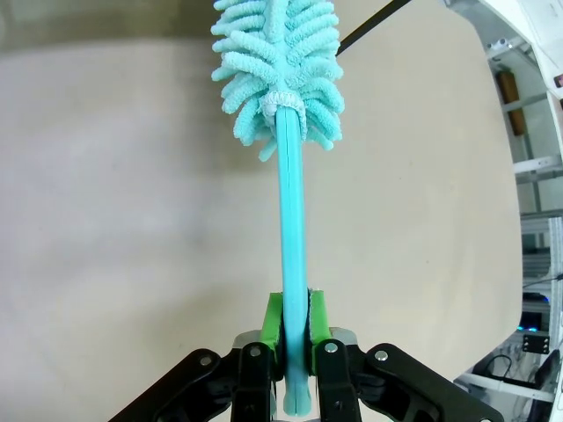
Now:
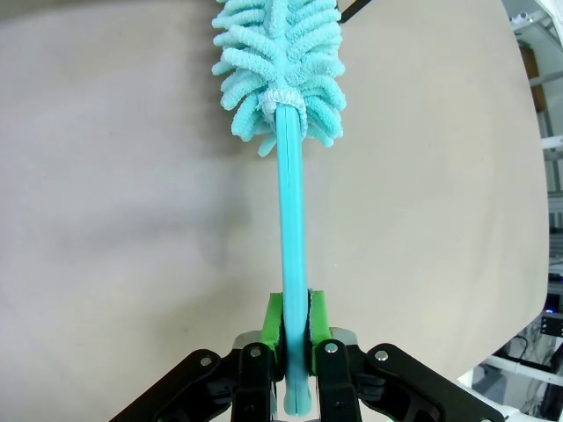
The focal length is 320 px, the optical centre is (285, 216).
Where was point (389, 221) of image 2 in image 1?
[361, 249]
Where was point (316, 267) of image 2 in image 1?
hidden
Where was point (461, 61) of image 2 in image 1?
[433, 96]
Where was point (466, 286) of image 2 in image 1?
[437, 306]
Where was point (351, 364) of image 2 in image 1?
on the gripper
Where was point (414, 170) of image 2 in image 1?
[385, 201]
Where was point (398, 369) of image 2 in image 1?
on the gripper
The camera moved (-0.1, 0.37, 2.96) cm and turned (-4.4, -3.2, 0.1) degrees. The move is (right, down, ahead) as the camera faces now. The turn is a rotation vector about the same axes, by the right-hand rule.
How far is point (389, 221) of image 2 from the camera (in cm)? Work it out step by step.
Match in image 1: (361, 249)
Lens distortion: small
With the camera's turn undone = (361, 249) rotated by (4.4, 3.2, -0.1) degrees = (380, 224)
Disparity in x = 380 - 389 = -9 px, too small to triangulate
Depth ~ 27.3 cm
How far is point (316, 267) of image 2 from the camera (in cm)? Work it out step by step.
Match in image 1: hidden, so can't triangulate
Depth ~ 24.5 cm
